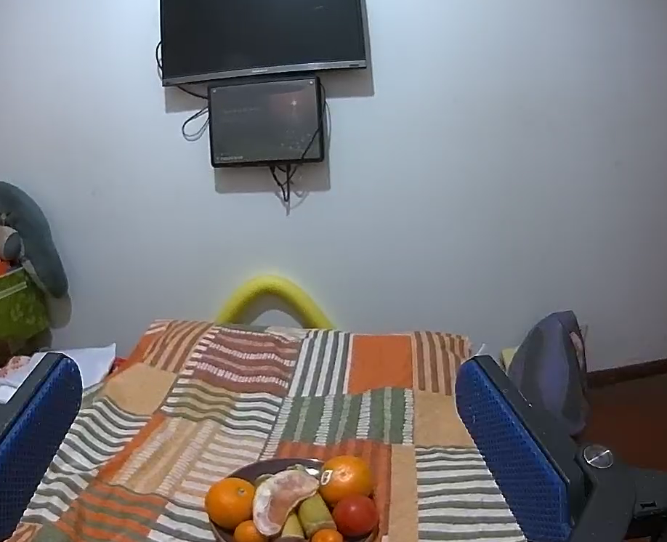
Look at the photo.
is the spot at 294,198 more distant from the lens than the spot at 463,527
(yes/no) Yes
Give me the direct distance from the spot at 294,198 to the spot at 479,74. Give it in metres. About 0.80 m.
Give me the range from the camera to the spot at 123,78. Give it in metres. 1.46 m or so.
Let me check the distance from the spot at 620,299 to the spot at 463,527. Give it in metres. My estimate is 1.56 m.
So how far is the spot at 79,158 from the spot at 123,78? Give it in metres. It comes to 0.37 m.
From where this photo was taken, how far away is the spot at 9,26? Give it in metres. 1.39 m from the camera.
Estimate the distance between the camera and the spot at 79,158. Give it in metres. Approximately 1.53 m.
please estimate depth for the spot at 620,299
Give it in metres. I'd say 1.60 m.
